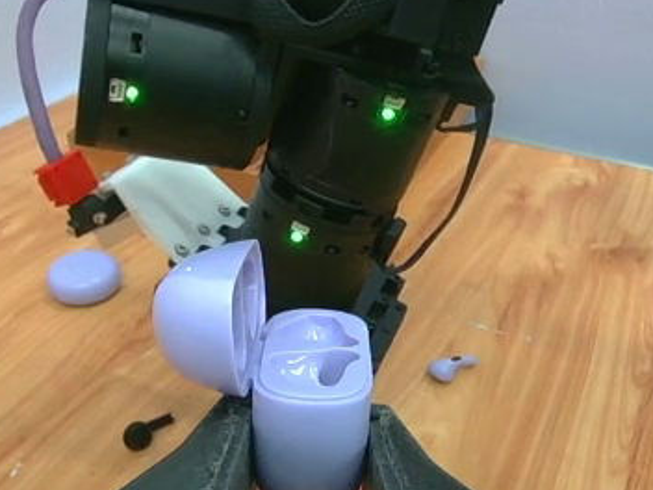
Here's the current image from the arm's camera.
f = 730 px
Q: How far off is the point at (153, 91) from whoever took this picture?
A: Around 22.7 centimeters.
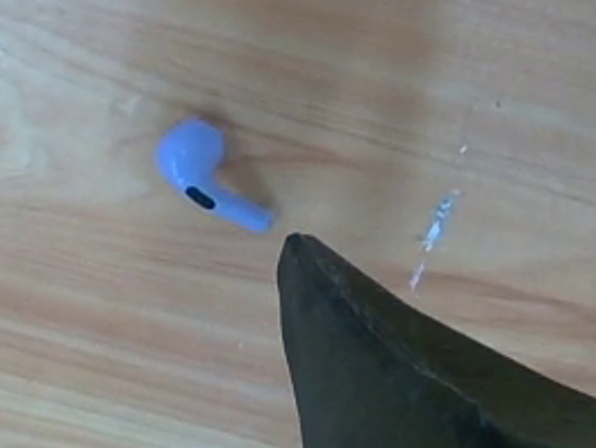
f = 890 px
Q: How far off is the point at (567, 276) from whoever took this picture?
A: Around 22.0 centimeters.
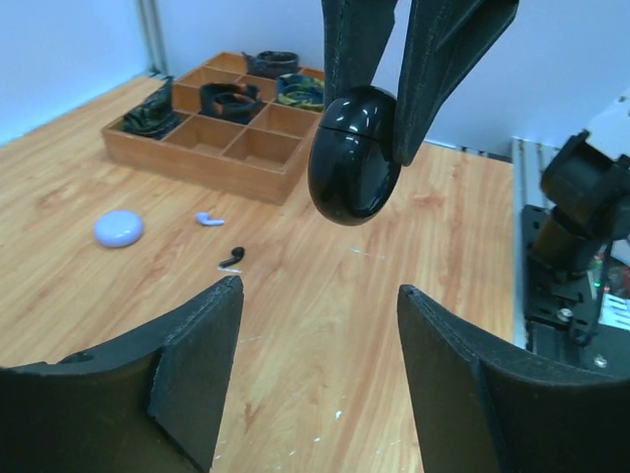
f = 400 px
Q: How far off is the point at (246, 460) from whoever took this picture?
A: Around 28.7 centimeters.
